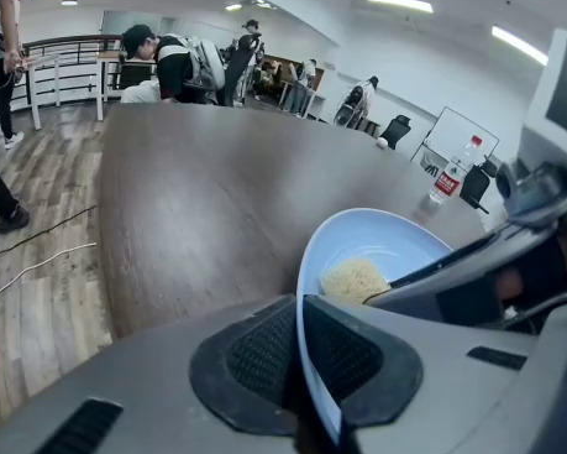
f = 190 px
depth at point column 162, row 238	0.134 meters
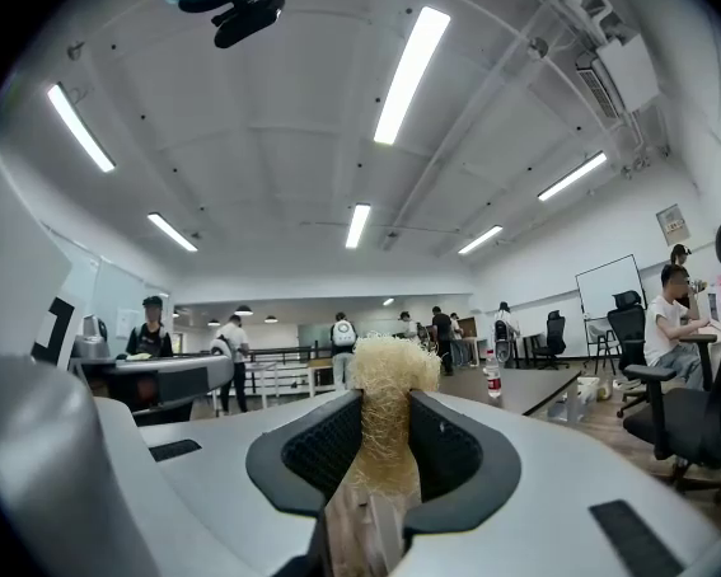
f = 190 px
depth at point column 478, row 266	5.077 meters
